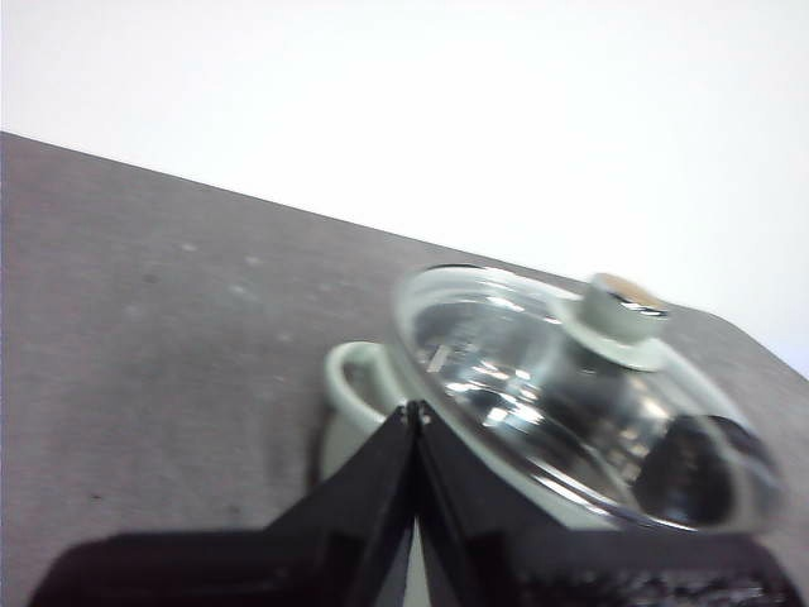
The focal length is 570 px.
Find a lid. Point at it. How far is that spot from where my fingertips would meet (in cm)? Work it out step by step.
Where the fingertips would meet: pixel (413, 420), depth ≈ 13.3 cm
Lid: pixel (608, 445), depth ≈ 42.4 cm
Forward = object depth − fingertip depth = 42.4 − 13.3 = 29.1 cm
Right of the fingertips ≈ 14.4 cm
Down from the fingertips ≈ 7.8 cm
Straight-line distance = √(forward² + right² + down²) = √(29.1² + 14.4² + 7.8²) = 33.4 cm
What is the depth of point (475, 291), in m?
0.406
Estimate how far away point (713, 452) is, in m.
0.362
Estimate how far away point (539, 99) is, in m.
0.806
